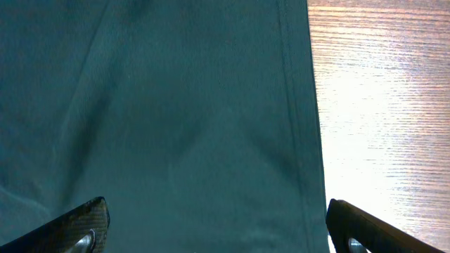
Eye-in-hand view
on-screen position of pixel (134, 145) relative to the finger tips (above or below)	above
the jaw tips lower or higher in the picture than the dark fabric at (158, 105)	lower
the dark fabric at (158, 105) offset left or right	left 5 cm
